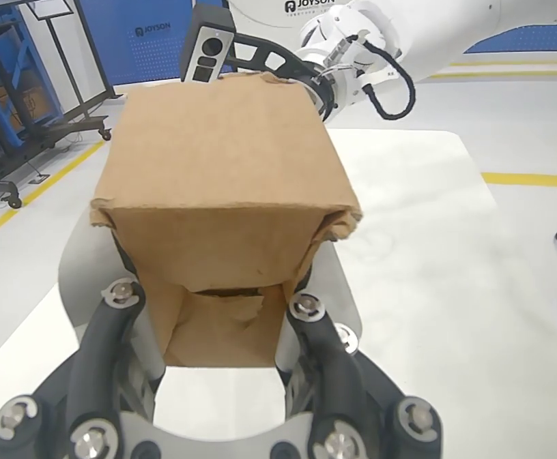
Input: Estimate how far point (181, 339) lies from point (253, 116) in the physical scene.
Options: 0.083 metres | 0.169 metres
Output: 0.083 metres
Input: Estimate how far point (176, 36) lies from point (519, 436) in the physical scene.
Options: 5.036 metres | 7.213 metres | 10.331 metres | 3.516 metres
Output: 3.516 metres
Input: Estimate how far point (209, 278) lies from point (91, 84) in the physical scene.
Options: 2.196 metres | 3.935 metres | 0.684 metres | 1.226 metres
Output: 3.935 metres
Input: Which is further off, point (463, 102) or point (91, 84)?
Options: point (91, 84) | point (463, 102)
Output: point (91, 84)
Input: Report the depth value at point (176, 36).
Options: 1.453 metres | 5.923 metres | 2.934 metres | 0.720 metres
Output: 2.934 metres
Input: How far away from the viewer does point (519, 436) sit?
Options: 0.153 metres | 0.045 metres | 0.283 metres | 0.083 metres
Output: 0.283 metres
